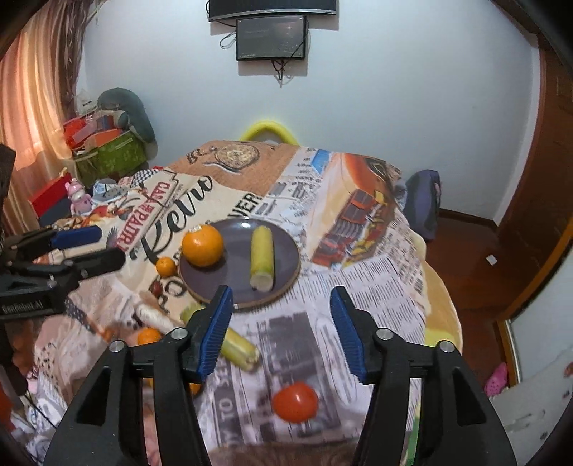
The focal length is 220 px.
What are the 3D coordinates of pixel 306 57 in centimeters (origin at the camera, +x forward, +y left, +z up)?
(94.8, -14.9, 102.6)

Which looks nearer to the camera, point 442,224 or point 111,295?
point 111,295

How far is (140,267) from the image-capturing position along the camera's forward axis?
13.47 inches

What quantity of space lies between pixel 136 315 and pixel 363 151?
4.702ft

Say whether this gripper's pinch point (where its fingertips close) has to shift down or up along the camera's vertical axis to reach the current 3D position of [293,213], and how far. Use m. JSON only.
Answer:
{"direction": "up", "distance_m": 0.088}

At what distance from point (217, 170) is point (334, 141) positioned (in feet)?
3.232

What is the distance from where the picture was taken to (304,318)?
0.953 ft

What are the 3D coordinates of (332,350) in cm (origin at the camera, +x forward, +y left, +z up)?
(24.9, -6.6, -14.3)

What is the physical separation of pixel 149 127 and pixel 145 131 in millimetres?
43

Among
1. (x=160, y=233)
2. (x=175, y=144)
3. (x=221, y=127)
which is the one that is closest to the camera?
(x=160, y=233)

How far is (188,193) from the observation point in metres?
0.479

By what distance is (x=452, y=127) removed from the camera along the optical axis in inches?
39.54

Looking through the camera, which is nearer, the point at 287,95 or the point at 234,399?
the point at 234,399

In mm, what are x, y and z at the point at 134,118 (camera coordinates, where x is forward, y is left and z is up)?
(1151, 1030, 845)

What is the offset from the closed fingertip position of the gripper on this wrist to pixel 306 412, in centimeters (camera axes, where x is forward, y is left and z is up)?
(4.0, -2.5, -13.7)

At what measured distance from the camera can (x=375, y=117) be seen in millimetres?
1120

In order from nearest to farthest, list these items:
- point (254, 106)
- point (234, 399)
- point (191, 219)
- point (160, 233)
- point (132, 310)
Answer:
point (234, 399)
point (132, 310)
point (160, 233)
point (191, 219)
point (254, 106)

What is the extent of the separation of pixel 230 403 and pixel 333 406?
118 millimetres

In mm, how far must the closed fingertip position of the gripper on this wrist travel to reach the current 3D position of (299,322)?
176

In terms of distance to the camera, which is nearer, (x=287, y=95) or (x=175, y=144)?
(x=287, y=95)

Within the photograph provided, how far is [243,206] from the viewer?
0.477 m

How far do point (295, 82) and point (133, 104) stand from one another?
1.114 m

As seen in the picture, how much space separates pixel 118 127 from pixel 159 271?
149.7 cm

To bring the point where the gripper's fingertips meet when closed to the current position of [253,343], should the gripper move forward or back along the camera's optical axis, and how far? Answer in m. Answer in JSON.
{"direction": "forward", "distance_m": 0.129}

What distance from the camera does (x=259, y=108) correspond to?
1.205 meters

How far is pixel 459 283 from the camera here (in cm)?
100.7

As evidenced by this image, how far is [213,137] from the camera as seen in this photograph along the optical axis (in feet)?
4.468
